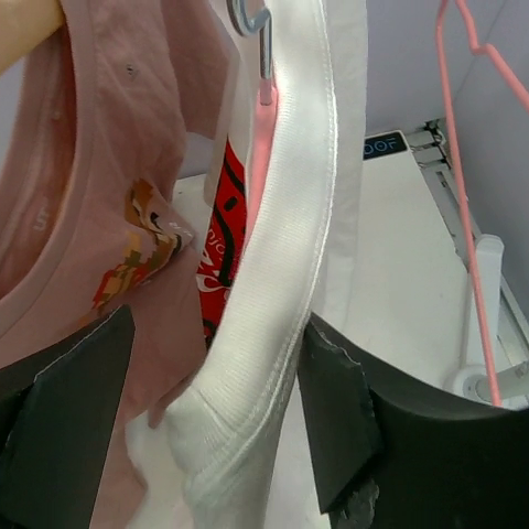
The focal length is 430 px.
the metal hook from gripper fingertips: 9.6 cm
